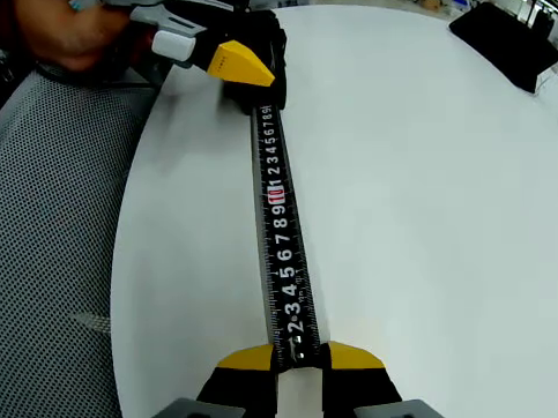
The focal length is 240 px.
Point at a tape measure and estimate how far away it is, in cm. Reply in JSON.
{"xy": [294, 328], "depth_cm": 11.0}
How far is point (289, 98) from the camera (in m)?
0.21
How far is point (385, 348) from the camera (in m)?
0.12
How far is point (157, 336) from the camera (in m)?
0.13
